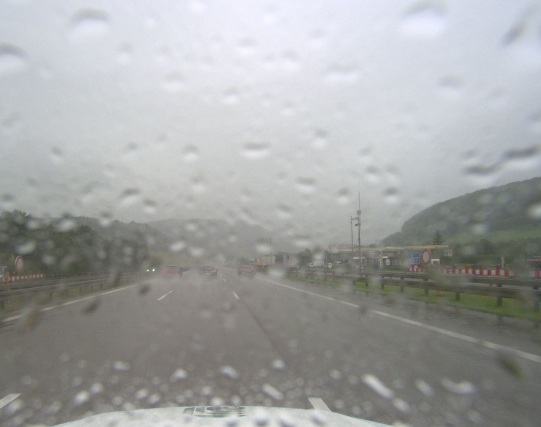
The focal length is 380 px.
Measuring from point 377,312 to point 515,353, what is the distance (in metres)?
5.36

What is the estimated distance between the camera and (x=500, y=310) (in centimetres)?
1198

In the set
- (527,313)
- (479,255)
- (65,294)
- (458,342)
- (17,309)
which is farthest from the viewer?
(65,294)

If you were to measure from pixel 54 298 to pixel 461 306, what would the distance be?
16558mm

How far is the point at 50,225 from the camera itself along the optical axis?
65.5m

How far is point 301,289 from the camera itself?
22.2 m

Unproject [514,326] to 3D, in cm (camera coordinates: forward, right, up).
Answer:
(1429, 816, -394)

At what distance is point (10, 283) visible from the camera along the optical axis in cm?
1456

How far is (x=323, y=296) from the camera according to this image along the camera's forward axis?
17.6 meters

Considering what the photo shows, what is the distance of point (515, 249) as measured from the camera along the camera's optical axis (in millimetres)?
13811

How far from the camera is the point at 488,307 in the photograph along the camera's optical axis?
12859mm

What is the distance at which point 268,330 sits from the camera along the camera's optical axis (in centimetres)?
839

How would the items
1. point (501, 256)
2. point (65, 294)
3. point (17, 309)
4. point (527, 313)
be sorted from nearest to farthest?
point (527, 313), point (17, 309), point (501, 256), point (65, 294)

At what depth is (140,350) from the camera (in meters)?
6.24

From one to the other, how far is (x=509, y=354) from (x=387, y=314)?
5.17m

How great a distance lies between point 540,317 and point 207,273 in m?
26.4

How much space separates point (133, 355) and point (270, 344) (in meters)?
2.53

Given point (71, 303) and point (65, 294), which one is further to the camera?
point (65, 294)

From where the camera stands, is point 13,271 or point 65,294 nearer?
point 13,271

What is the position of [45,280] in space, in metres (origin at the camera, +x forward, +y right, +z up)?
(17.20, -11.31, -3.24)

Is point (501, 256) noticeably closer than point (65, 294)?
Yes

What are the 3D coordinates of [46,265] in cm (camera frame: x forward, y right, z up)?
(1611, -1053, -235)

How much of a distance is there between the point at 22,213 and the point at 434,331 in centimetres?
6429
